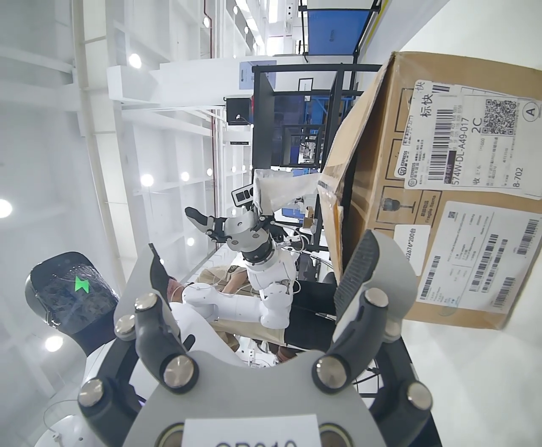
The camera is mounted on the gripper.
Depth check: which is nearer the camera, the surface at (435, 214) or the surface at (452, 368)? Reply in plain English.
Looking at the surface at (435, 214) and the surface at (452, 368), the camera sits closer to the surface at (435, 214).
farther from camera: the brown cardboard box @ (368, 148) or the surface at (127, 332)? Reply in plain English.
Between the surface at (127, 332) and the brown cardboard box @ (368, 148), the one that lies farther from the camera is the brown cardboard box @ (368, 148).
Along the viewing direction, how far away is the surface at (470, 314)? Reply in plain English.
From the lens, the surface at (470, 314) is about 19.0 cm away.
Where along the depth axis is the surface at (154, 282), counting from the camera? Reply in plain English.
The surface at (154, 282) is at a depth of 9.3 cm.
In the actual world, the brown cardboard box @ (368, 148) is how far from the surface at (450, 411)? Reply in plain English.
The 3D distance between the brown cardboard box @ (368, 148) and the surface at (450, 411) comes to 34.3 cm.
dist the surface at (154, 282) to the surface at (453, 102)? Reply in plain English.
From the surface at (154, 282) to the surface at (453, 102) it is 24.2 cm.
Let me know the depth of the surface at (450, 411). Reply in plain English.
In this image, the depth of the surface at (450, 411) is roughly 23.4 cm.
